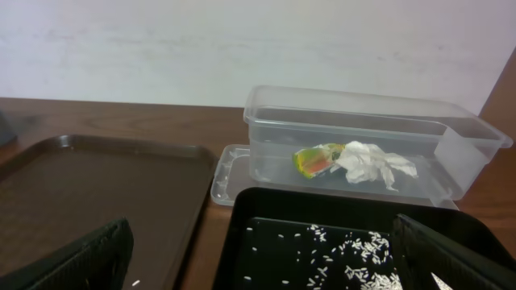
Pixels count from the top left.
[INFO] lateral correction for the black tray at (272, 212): right
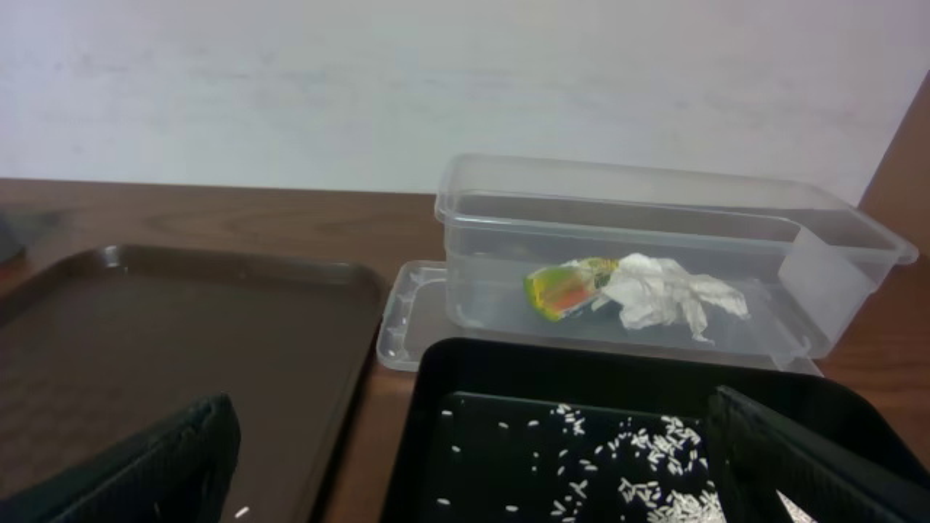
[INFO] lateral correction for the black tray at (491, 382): right
